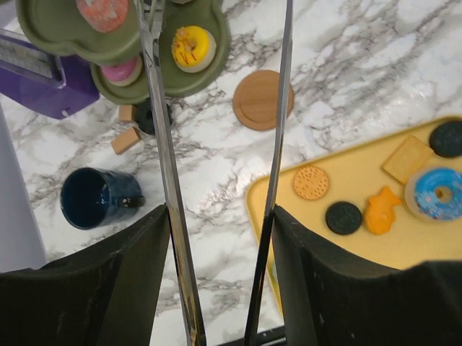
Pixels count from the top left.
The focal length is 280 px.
Q: Compute the real length of the orange biscuit at column 382, row 210. (in centimeters)
A: roughly 6.1 cm
Q: How much is the width of the square biscuit at column 407, row 158? (in centimeters)
A: roughly 3.8 cm
Q: Can I get the width of the yellow doughnut at column 193, row 47? (in centimeters)
A: roughly 6.8 cm
Q: Judging by the image, how wide do you think the black sandwich biscuit at column 343, row 215 is? (in centimeters)
A: roughly 4.5 cm
Q: How much jaw opening does the round tan biscuit at column 311, row 182 require? (in centimeters)
A: roughly 4.8 cm
Q: Between the olive-green three-tier stand at column 209, row 76 and the black sandwich biscuit at column 343, row 215, which is at greater depth?
A: the olive-green three-tier stand
Q: depth of the orange biscuit at column 382, row 210
(in centimeters)
A: roughly 35.9 cm
